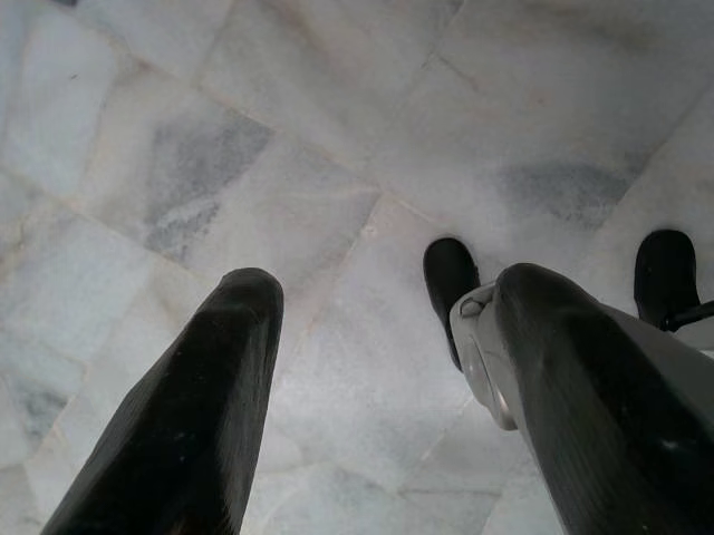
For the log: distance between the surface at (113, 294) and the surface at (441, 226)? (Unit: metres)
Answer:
0.521 m
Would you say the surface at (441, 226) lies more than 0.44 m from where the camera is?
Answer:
yes
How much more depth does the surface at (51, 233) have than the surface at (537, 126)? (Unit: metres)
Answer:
0.109 m
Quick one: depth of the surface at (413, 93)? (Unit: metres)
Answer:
0.626 m
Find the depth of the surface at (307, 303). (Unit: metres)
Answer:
0.672 m
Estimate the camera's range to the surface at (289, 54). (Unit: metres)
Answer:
0.643 m
